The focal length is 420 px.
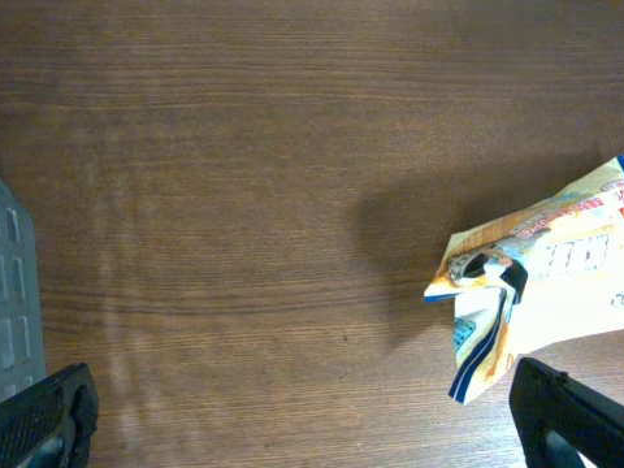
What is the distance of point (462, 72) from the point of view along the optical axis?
1.178 feet

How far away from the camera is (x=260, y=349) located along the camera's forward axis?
316 millimetres

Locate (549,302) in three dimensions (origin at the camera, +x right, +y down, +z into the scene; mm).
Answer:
(171, 49, 304)

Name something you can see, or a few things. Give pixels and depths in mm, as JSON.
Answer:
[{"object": "snack bag", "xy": [559, 274], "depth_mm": 299}]

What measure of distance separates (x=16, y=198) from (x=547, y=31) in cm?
45.9

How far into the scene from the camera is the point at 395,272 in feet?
1.093

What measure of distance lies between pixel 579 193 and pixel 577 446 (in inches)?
11.36

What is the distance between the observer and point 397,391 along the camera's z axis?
322 millimetres

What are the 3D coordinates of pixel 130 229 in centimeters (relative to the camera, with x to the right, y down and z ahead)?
(-13.7, -0.3, 31.7)

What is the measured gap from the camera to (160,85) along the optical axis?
13.07 inches

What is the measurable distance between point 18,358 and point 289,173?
222 millimetres

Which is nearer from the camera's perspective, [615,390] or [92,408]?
[92,408]

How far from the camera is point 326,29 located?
0.352 metres

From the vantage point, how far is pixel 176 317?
12.31 inches

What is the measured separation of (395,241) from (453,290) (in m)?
0.068

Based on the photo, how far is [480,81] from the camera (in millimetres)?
360

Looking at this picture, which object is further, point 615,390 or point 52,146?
point 615,390

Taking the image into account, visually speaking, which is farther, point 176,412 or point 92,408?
point 176,412
